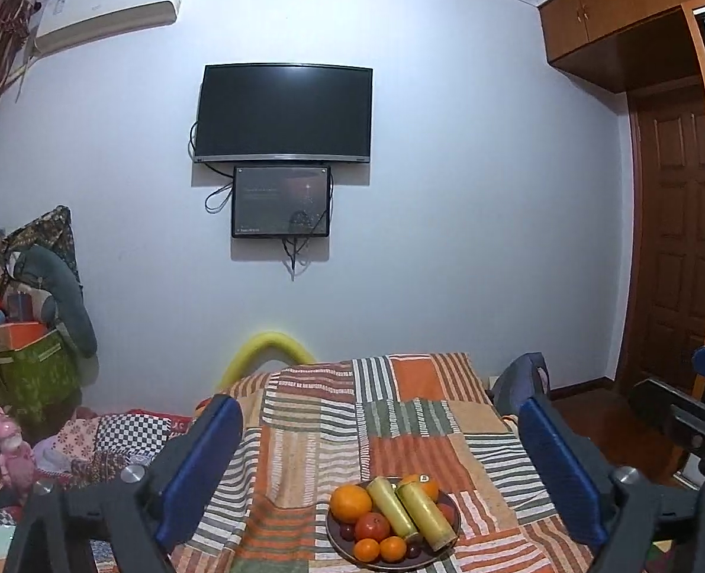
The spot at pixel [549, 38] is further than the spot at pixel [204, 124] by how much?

Depth difference is 0.7 feet.

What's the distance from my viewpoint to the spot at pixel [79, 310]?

4.1 feet, roughly.

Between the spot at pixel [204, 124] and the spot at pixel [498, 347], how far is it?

Approximately 5.8 feet.

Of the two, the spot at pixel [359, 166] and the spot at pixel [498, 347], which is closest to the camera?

The spot at pixel [359, 166].

